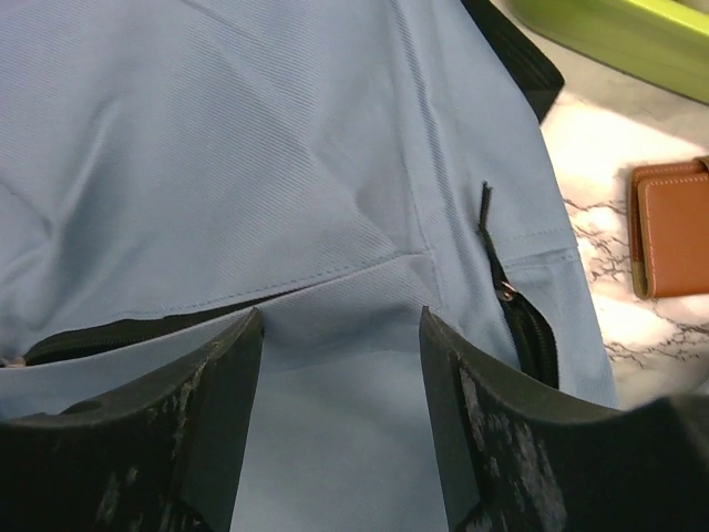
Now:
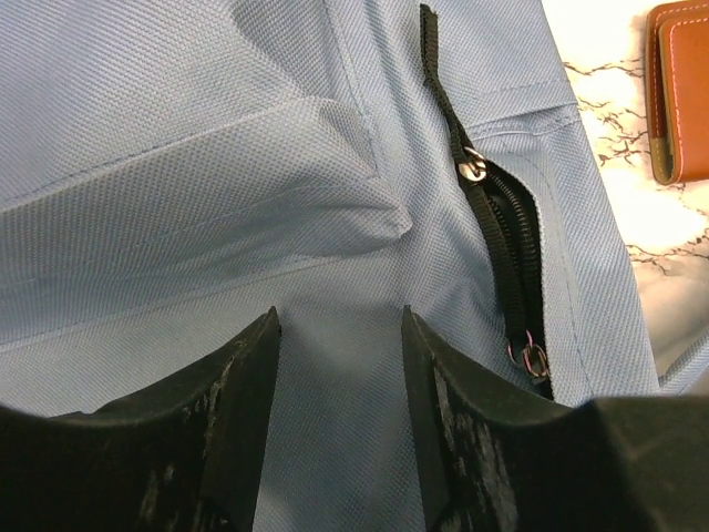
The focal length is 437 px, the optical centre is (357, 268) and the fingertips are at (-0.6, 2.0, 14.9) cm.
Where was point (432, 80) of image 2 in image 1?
[483, 231]
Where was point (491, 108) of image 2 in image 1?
[518, 248]
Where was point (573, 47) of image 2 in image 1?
[573, 186]
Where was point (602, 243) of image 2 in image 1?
[592, 356]
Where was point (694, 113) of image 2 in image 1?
[664, 250]
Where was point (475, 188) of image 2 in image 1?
[508, 308]
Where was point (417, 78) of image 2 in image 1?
[471, 227]
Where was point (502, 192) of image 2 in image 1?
[526, 313]
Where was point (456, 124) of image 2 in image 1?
[497, 263]
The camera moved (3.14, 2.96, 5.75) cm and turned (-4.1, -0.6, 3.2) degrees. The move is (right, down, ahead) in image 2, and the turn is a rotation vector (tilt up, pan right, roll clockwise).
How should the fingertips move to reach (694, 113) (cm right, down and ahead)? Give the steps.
Match in image 1: (664, 250)
Lens distortion: small
Corrected for the turn = (664, 250) rotated by (4.1, 0.6, -3.2) degrees = (671, 201)
Disparity in y = 201 - 113 = 88 px
Pixels from centre = 201 - 268 = -67 px
Depth = (focal length · move down - pixels from centre · move ahead) / disparity = (437 · 2.96 - (-67) · 5.75) / 88 = (1293.52 - (-385.25)) / 88 = 1678.77 / 88 = 19.1 cm
Right of the camera ≈ 15.0 cm
Down from the camera ≈ -6.9 cm
From the fingertips = (right, down, depth) - fingertips = (15.0, -6.9, 19.1) - (-0.6, 2.0, 14.9) = (15.6, -8.9, 4.2) cm
Between the fingers? no
